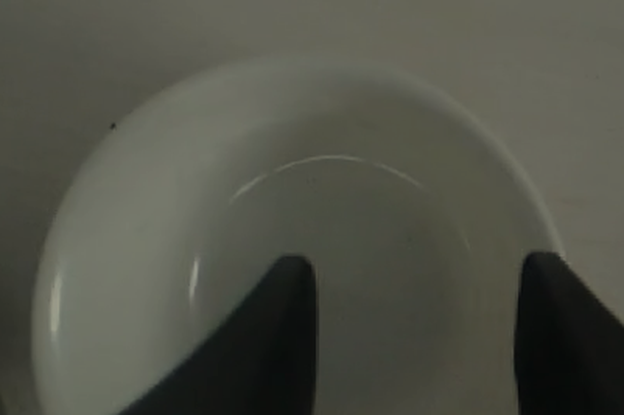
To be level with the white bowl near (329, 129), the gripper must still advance 8.7 centimeters.
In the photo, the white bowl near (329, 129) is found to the left of the gripper.
